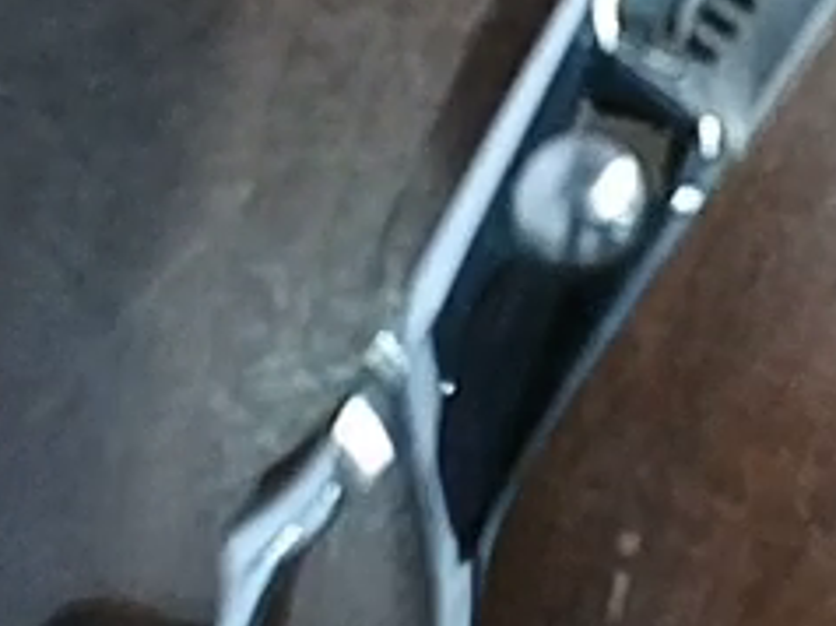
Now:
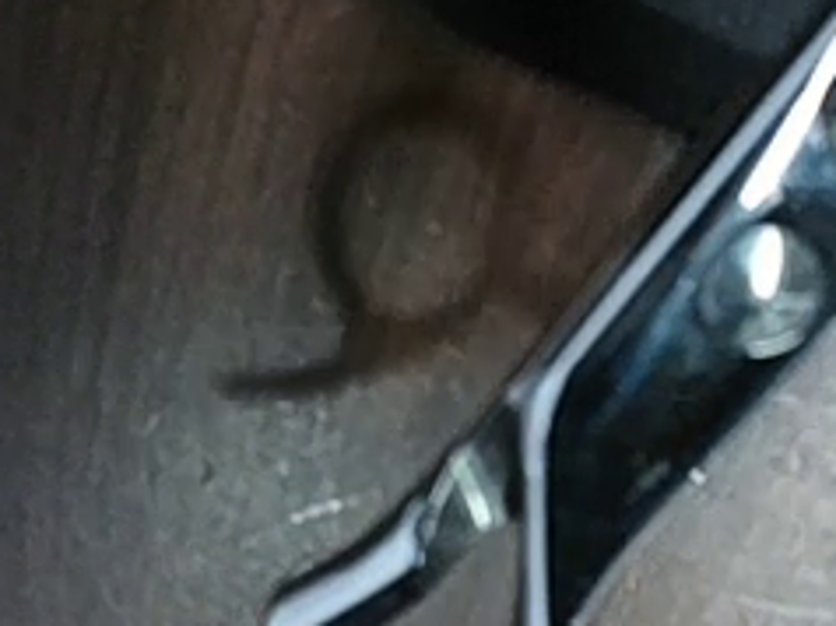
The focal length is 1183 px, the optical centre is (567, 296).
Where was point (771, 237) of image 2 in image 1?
moved
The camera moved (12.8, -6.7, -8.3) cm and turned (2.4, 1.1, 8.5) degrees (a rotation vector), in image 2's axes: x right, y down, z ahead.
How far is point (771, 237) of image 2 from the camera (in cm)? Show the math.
In image 1: it moved, so can't triangulate
Estimated depth ≈ 7.1 cm
